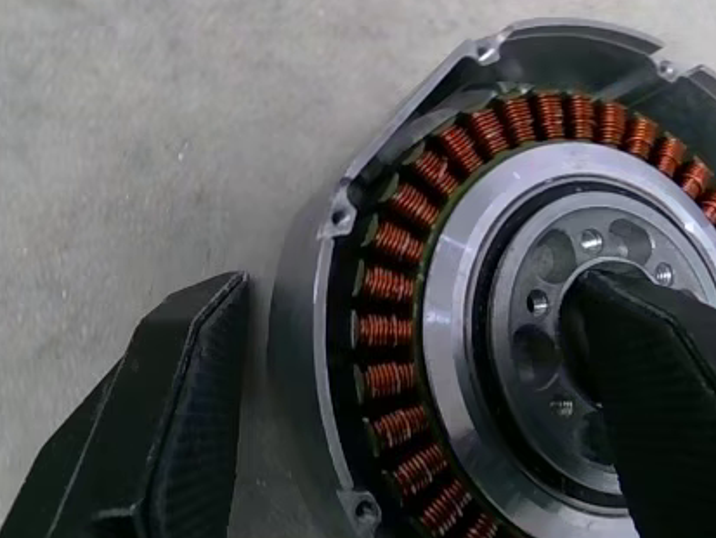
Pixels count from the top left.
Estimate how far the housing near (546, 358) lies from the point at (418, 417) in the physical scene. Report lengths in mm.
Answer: 20 millimetres
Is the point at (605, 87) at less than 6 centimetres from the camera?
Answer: nope
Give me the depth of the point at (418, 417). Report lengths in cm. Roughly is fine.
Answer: 9 centimetres
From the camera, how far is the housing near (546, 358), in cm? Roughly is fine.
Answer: 10 centimetres
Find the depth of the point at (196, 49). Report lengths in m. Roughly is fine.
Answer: 0.11 metres
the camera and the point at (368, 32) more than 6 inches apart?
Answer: nope
